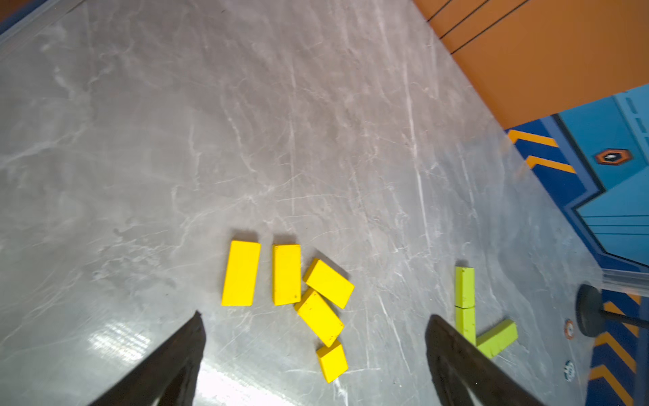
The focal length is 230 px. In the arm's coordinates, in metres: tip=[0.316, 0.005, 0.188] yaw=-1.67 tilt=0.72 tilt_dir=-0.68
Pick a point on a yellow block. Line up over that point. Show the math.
Yellow block: at (244, 251)
Spot straight below the gripper: (252, 268)
Error right in the image: about -0.009 m
Error up in the image: about 0.017 m
Image right, in the arm's axes = (cos(yaw), sin(yaw)) = (cos(-1.67), sin(-1.67)) = (-0.099, -0.995)
Image up, in the arm's axes = (-sin(yaw), cos(yaw)) = (0.995, -0.099)
Move = error right * image right + error up * image up = -0.009 * (-0.099, -0.995) + 0.017 * (0.995, -0.099) = (0.018, 0.007) m
New position = tip + move = (0.316, 0.005) + (0.018, 0.007) = (0.334, 0.012) m
Distance to move = sqrt(0.018^2 + 0.007^2) = 0.019 m
Lined up before the move (within 0.02 m)? 0.019 < 0.02, so yes
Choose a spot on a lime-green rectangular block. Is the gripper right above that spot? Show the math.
Lime-green rectangular block: at (465, 274)
Spot straight below the gripper: (252, 268)
Error right in the image: about 0.343 m
Error up in the image: about -0.034 m
Image right, in the arm's axes = (cos(yaw), sin(yaw)) = (cos(-1.67), sin(-1.67)) = (-0.099, -0.995)
Image up, in the arm's axes = (-sin(yaw), cos(yaw)) = (0.995, -0.099)
Move = error right * image right + error up * image up = 0.343 * (-0.099, -0.995) + (-0.034) * (0.995, -0.099) = (-0.068, -0.338) m
New position = tip + move = (0.316, 0.005) + (-0.068, -0.338) = (0.248, -0.333) m
Distance to move = sqrt((-0.068)^2 + (-0.338)^2) = 0.345 m
Lined up (within 0.02 m)? 0.345 >= 0.02, so no
